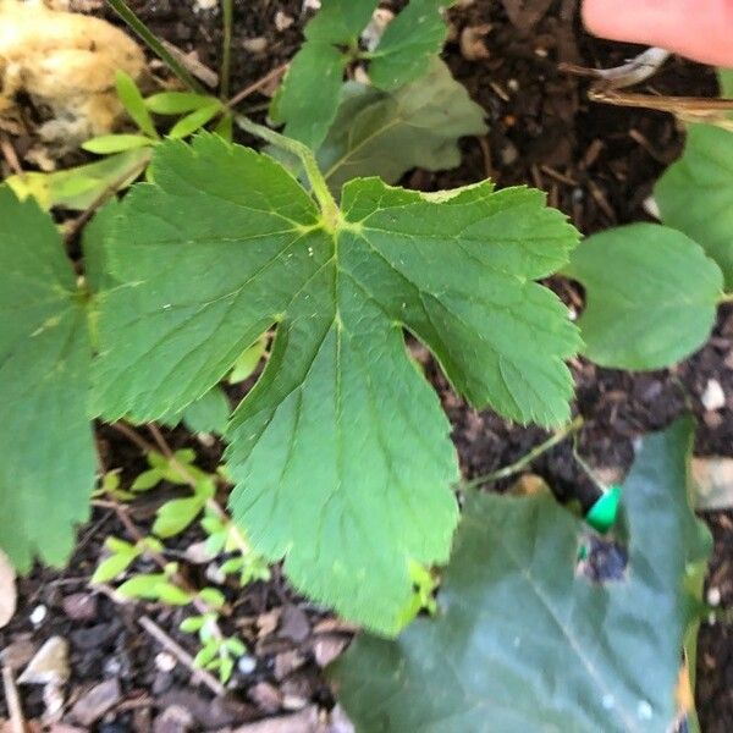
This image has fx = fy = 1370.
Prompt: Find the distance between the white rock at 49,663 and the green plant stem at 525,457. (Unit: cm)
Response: 11.3

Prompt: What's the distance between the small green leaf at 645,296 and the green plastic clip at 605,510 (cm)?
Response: 4.9

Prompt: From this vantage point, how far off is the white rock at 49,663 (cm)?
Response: 29.4

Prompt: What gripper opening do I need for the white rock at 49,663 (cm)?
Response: 0.9

